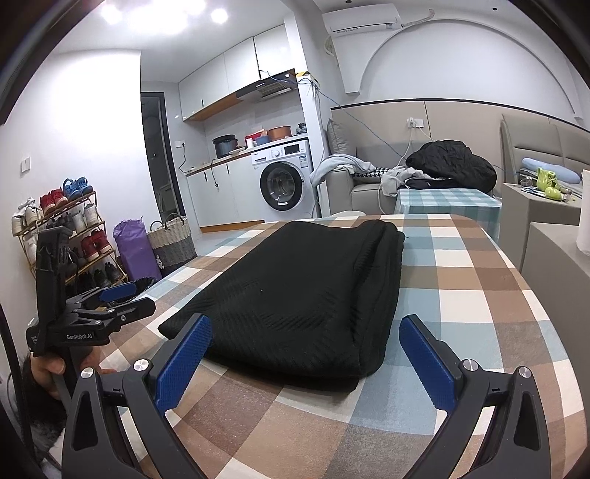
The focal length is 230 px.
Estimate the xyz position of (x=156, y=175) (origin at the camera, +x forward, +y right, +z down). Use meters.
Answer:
(2.527, -2.053, -1.113)

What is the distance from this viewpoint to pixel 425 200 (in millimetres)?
1077

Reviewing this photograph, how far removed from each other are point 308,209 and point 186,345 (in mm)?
2110

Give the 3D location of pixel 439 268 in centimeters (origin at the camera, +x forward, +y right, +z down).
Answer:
(28.9, 20.3, 2.0)

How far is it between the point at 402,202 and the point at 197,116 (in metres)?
3.039

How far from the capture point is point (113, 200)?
129.6cm

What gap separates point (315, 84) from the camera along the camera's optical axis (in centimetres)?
170.8

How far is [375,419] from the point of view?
0.124 m

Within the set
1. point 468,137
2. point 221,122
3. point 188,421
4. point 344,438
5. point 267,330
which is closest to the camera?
point 344,438

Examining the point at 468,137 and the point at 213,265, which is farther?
the point at 468,137

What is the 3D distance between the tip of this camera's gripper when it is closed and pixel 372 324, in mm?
82

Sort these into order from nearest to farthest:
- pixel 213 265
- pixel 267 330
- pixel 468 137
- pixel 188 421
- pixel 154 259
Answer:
pixel 188 421 → pixel 267 330 → pixel 213 265 → pixel 154 259 → pixel 468 137

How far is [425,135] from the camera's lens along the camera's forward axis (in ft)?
6.423

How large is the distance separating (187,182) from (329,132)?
2.032 meters

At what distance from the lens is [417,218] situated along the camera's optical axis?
519mm

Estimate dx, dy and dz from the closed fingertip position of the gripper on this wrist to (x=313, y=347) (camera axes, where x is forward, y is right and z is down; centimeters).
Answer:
(3.4, 0.7, 3.5)

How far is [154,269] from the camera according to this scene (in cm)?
142.0

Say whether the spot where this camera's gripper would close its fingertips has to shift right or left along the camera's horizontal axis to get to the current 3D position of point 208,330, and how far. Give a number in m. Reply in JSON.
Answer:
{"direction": "left", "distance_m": 0.050}

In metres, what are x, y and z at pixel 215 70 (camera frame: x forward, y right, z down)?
(2.028, -1.143, -2.397)

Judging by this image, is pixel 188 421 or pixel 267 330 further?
pixel 267 330

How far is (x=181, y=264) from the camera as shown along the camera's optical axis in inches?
60.05

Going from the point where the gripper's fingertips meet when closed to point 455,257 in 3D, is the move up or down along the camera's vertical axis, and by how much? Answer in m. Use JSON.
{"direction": "up", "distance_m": 0.032}

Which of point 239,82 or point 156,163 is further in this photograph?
point 156,163

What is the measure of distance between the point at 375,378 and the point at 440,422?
0.070 metres

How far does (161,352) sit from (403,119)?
106.60 inches

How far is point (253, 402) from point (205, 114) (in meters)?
3.496

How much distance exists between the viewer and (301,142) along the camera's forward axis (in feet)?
6.245
